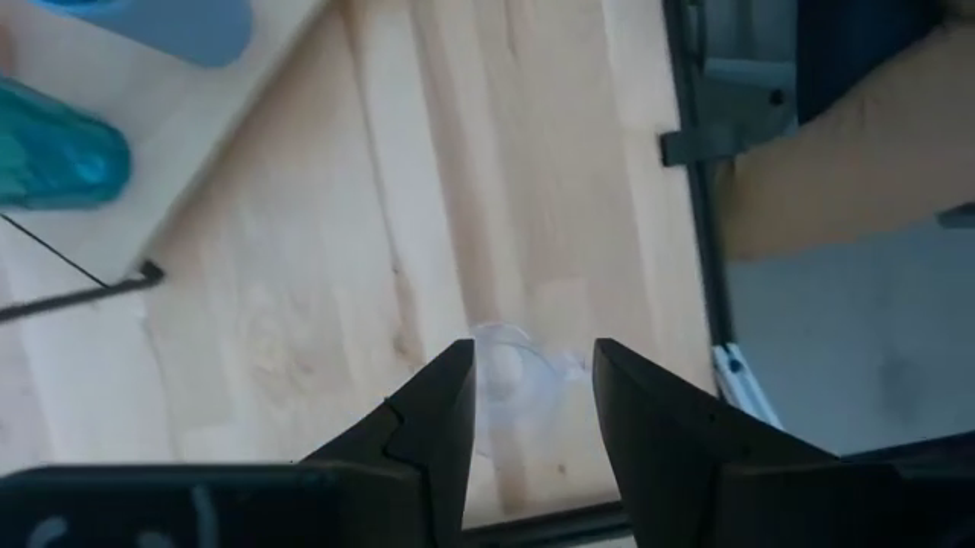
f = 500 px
Looking at the image, is the teal tumbler near (66, 157) situated on the gripper's left or right? Tell me briefly.
It's left for the teal tumbler near (66, 157).

Looking at the image, is the blue cup near (198, 29) situated on the gripper's left or right? Tell me briefly.
It's left for the blue cup near (198, 29).

Given the gripper's current pointing direction, how far ahead of the fingertips is the blue cup near (198, 29)? Tell me briefly.
Estimated 184 mm.

would 400 mm of forward travel leave the gripper short of the teal tumbler near (66, 157)
No.

In the image seen by the wrist camera, must the arm shift upward or downward to aim at the teal tumbler near (66, 157)? Tell me briefly.
Up, as the camera sees it.

Where does the blue cup near (198, 29) lie vertically with respect to the gripper's line of approach, according to the wrist camera? Tell me briefly.
About 90 mm up.

